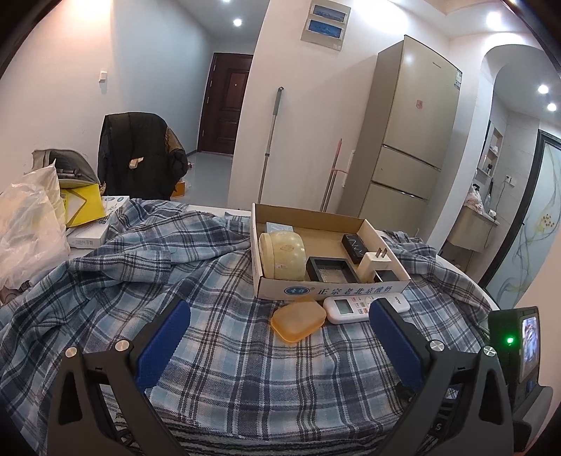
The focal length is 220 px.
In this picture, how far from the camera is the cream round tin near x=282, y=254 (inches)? Approximately 9.3in.
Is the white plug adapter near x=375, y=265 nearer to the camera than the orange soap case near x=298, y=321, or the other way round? The orange soap case.
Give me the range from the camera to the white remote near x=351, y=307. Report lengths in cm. Approximately 25.4cm.
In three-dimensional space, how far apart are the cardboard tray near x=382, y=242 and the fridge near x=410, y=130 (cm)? Approximately 112.1cm.
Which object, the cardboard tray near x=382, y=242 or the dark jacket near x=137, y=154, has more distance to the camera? The dark jacket.
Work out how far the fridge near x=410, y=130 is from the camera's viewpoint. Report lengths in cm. Approximately 103.0cm.
